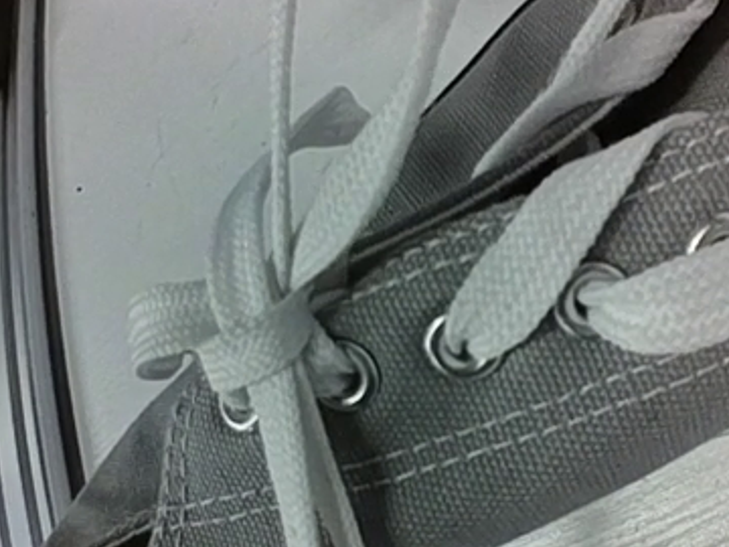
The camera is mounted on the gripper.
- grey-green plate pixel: not in view
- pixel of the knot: [256, 333]
